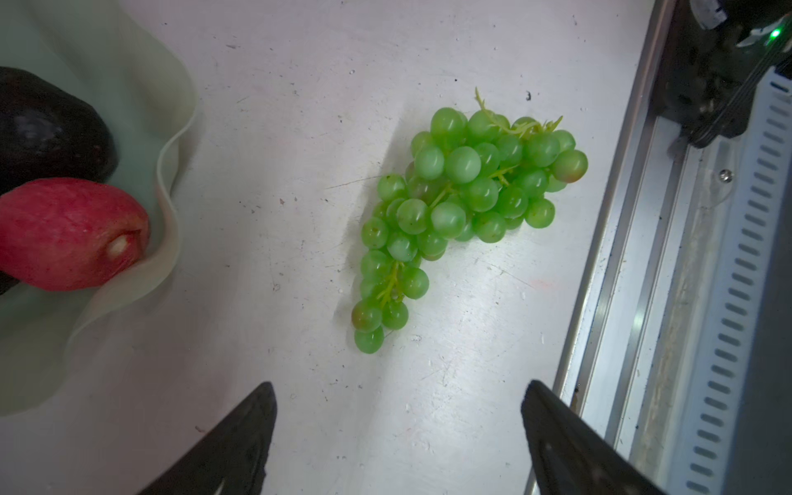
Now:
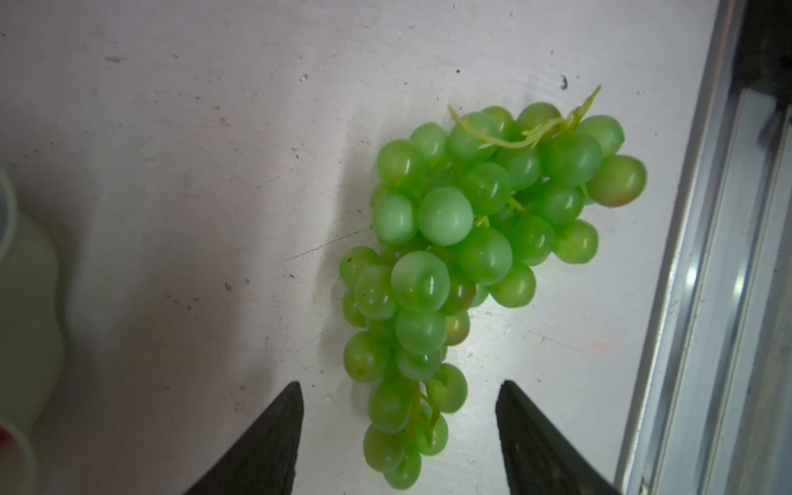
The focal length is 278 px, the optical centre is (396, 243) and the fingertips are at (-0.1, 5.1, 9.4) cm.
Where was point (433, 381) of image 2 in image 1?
[407, 272]
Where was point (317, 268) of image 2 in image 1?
[344, 197]
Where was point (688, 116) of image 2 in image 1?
[617, 130]
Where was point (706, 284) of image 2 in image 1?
[627, 249]
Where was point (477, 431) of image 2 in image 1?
[447, 333]
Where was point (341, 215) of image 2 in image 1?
[366, 164]
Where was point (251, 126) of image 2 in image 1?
[313, 97]
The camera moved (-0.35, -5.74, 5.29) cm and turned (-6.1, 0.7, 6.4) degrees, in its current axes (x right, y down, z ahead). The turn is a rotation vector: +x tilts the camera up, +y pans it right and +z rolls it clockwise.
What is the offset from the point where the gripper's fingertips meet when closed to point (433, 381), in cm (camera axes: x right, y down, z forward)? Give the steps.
Match in image 1: (407, 272)
Lens distortion: small
Without the rotation = (407, 272) rotated by (6.1, -0.7, -6.4) degrees = (405, 241)
Parallax in y = 241 - 381 = -140 px
Pixels from centre = 241 - 243 = -2 px
Depth = (focal length · move down - pixels from centre · move ahead) / parallax = (278 · (-5.74) - (-2) · 5.29) / (-140) = (-1595.72 - (-10.58)) / (-140) = -1585.14 / (-140) = 11.3 cm
Right of the camera ≈ 1.5 cm
Down from the camera ≈ 5.3 cm
Offset = (right, down, depth) - fingertips = (1.5, 5.3, 11.3) - (-0.1, 5.1, 9.4) = (1.6, 0.2, 1.9) cm
Between the fingers? no
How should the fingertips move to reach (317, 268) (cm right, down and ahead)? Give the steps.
Match in image 1: (344, 197)
Lens distortion: small
Without the rotation = (344, 197) rotated by (6.1, -0.7, -6.4) degrees = (333, 172)
Parallax in y = 172 - 268 = -96 px
Pixels from centre = 172 - 243 = -71 px
Depth = (focal length · move down - pixels from centre · move ahead) / parallax = (278 · (-5.74) - (-71) · 5.29) / (-96) = (-1595.72 - (-375.59)) / (-96) = -1220.13 / (-96) = 12.7 cm
Right of the camera = (x - centre x) · depth / focal length = (317 - 396) · 12.7 / 278 = -3.6 cm
Down from the camera = (y - centre y) · depth / focal length = (268 - 243) · 12.7 / 278 = 1.1 cm
Offset = (right, down, depth) - fingertips = (-3.6, 1.1, 12.7) - (-0.1, 5.1, 9.4) = (-3.5, -4.0, 3.3) cm
Between the fingers? no
